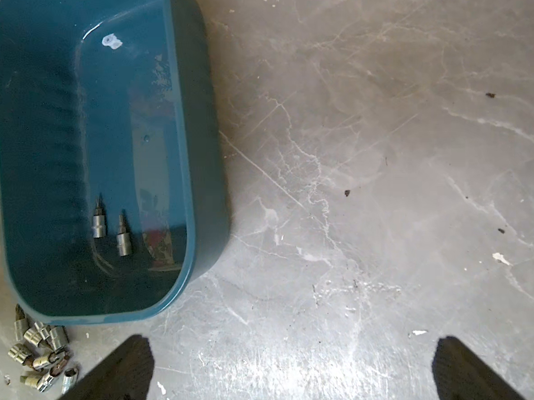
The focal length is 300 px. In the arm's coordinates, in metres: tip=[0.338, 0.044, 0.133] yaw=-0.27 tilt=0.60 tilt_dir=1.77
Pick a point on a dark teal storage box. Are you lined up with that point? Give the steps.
Dark teal storage box: at (102, 93)
Going straight down, the gripper lands at: (340, 265)
Gap right in the picture ≈ -0.216 m
Gap up in the picture ≈ 0.134 m
Picture right, in the arm's axes = (cos(yaw), sin(yaw)) = (cos(-0.27), sin(-0.27)) = (0.964, -0.267)
Picture up, in the arm's axes = (-sin(yaw), cos(yaw)) = (0.267, 0.964)
Move = gap right × picture right + gap up × picture up = -0.216 × (0.964, -0.267) + 0.134 × (0.267, 0.964) = (-0.172, 0.187) m
Goal = tip + move = (0.338, 0.044) + (-0.172, 0.187) = (0.166, 0.231) m
Distance to move = √((-0.172)² + 0.187²) = 0.254 m
Lined up (within 0.02 m)? 0.254 ≥ 0.02, so no
